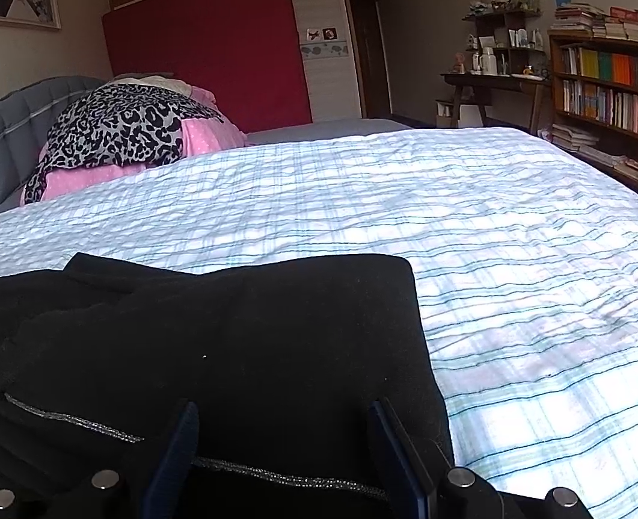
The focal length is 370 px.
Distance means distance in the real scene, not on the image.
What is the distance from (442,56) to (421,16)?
2.393 feet

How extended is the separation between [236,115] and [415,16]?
264.0 centimetres

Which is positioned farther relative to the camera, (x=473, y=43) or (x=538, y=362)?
(x=473, y=43)

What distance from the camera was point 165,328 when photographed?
0.171 meters

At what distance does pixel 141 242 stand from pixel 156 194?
20.4cm

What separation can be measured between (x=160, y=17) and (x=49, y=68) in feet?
4.768

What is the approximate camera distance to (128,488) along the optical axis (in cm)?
6.1

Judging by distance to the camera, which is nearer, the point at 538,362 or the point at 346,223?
the point at 538,362

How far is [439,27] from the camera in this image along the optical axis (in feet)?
10.955

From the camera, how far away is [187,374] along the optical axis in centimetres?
14.3

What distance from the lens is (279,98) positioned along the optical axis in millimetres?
3314

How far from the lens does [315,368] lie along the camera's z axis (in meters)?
0.142

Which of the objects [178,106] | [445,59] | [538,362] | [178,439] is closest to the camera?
[178,439]

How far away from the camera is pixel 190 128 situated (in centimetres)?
103.8

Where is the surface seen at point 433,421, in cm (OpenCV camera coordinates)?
(4.3, 5.7, 12.1)

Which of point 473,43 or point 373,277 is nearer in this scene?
point 373,277

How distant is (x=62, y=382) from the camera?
138 mm

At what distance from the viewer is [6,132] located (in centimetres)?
111.3

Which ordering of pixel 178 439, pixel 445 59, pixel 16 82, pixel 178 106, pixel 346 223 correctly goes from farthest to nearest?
pixel 445 59
pixel 16 82
pixel 178 106
pixel 346 223
pixel 178 439

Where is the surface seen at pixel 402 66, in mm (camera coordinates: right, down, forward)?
(1185, -2664, 4508)

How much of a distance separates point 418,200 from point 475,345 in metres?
0.259

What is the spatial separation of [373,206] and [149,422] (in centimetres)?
34.5

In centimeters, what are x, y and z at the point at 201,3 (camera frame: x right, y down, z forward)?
(-101.6, -251.8, 281.8)
